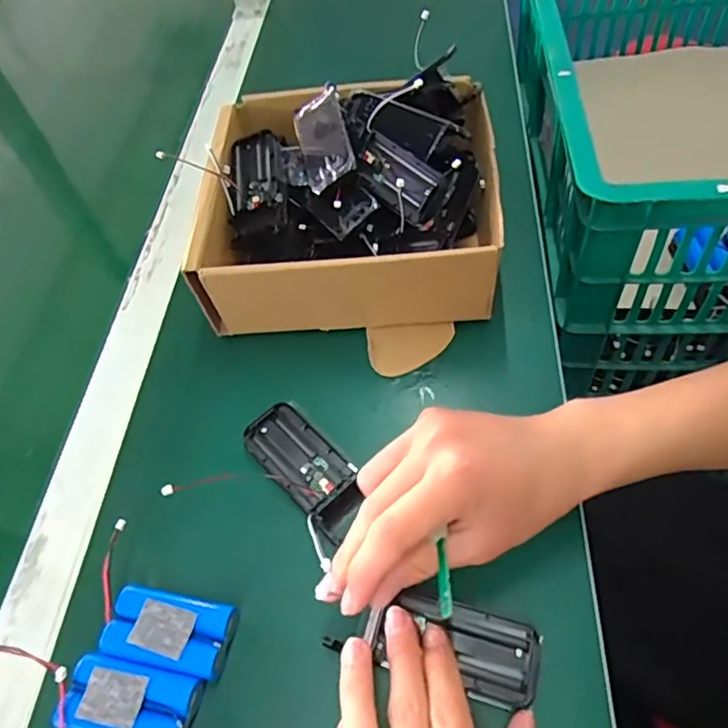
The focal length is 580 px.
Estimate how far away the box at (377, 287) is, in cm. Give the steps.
Opposite edges: (191, 230), (503, 230)
True size ≈ 24.4 cm
Apparent size = 503 − 191 = 312 px
Depth = focal length × true size / apparent size = 580 × 24.4 / 312 = 45.4 cm
